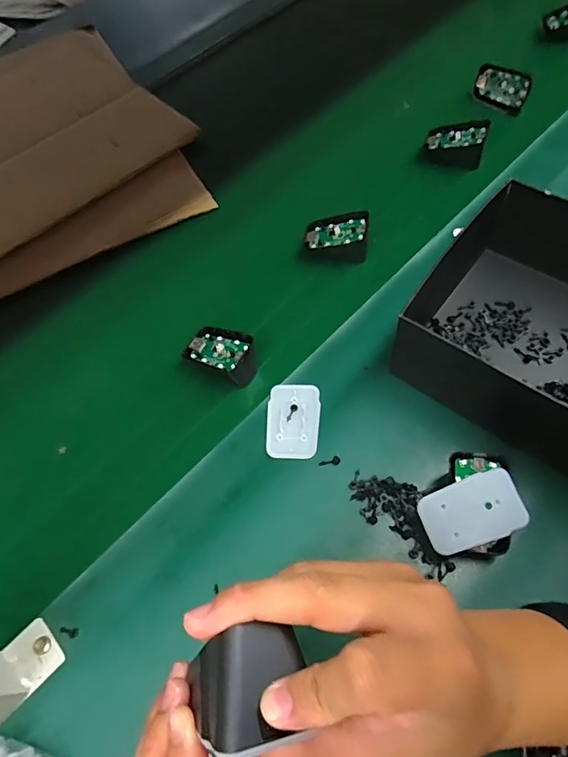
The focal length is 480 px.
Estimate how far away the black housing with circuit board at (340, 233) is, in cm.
50.3
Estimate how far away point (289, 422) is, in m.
0.413
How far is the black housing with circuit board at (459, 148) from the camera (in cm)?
56.1
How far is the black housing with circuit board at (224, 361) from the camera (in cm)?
44.4
